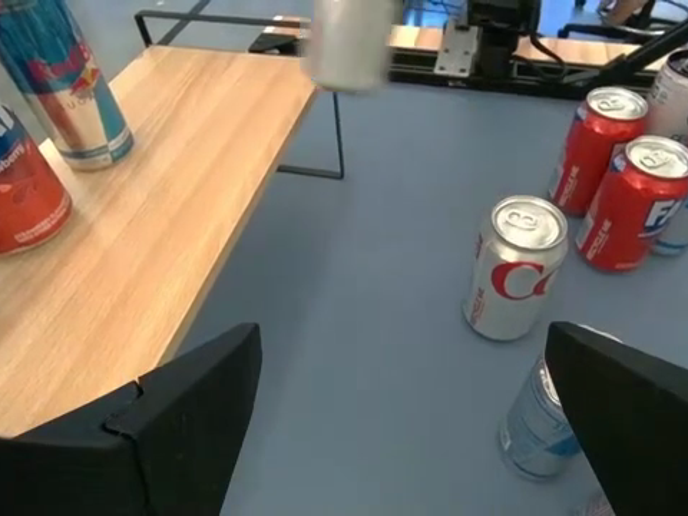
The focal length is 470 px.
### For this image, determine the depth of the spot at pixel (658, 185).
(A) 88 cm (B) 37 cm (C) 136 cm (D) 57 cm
B

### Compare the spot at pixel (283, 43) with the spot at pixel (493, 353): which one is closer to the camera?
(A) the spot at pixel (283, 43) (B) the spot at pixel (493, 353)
B

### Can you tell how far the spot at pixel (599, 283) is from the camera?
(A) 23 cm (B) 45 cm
B

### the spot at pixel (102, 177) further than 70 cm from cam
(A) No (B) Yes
A

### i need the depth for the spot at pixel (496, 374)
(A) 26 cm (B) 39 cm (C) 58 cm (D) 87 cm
B

